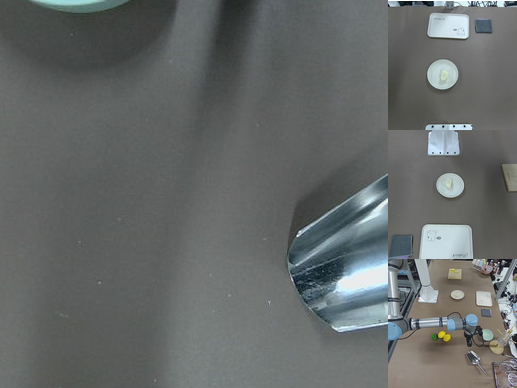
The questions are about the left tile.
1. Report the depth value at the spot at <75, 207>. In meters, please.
It's roughly 0.337 meters from the lens.
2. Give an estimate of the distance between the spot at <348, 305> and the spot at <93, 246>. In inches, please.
Around 6.8 inches.
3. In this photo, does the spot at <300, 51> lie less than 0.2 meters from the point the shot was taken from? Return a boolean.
False
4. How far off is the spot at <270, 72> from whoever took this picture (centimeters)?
Somewhere near 33.1 centimeters.
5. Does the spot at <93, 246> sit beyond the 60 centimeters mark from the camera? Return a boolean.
False
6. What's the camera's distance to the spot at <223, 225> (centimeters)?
I'd estimate 33.1 centimeters.
